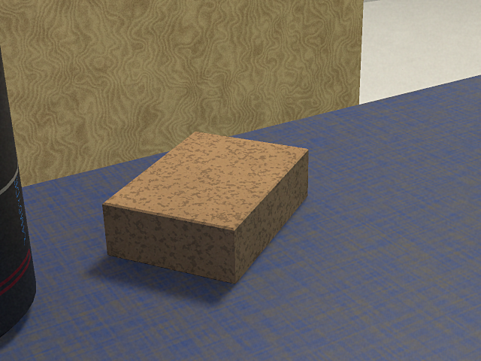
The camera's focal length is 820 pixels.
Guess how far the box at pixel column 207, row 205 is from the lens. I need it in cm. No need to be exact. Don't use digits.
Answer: Thirty-seven centimetres.
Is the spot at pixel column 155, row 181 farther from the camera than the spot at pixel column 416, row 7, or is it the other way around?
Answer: The spot at pixel column 416, row 7.
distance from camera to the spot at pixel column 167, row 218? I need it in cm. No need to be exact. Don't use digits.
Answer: Thirty-seven centimetres.
